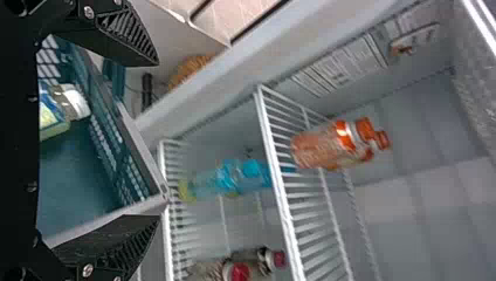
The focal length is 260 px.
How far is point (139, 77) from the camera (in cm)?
151.3
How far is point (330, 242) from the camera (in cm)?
45.1
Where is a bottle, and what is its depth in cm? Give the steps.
Position in the image: (332, 143)
Edges: (292, 153), (373, 131)
Span in pixels = √((373 − 292)² + (153 − 131)²) = 84 px
Real span ≈ 12.9 cm
Distance = focal length × real span ÷ span in pixels = 260 × 12.9 ÷ 84 = 39.9 cm
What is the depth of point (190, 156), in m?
0.661
